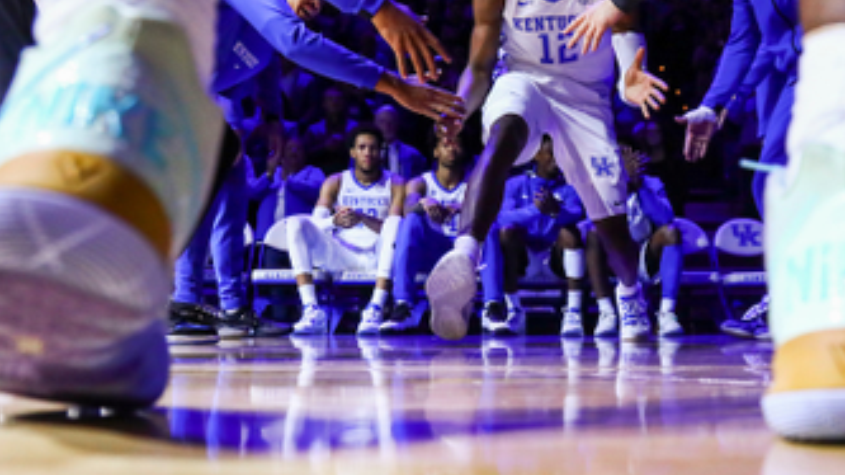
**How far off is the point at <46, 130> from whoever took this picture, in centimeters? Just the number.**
82.2

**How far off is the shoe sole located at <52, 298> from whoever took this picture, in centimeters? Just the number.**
80.6

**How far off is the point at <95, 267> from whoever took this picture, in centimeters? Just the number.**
80.4

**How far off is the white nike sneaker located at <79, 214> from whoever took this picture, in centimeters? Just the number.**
80.2

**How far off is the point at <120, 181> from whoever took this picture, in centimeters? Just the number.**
81.7

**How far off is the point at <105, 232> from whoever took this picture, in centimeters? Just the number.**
80.4

